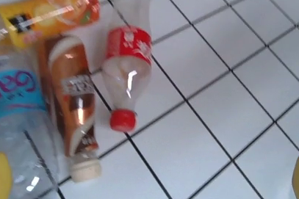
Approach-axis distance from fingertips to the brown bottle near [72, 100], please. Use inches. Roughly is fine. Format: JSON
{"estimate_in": 8}
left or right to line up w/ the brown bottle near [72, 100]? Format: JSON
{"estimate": "left"}
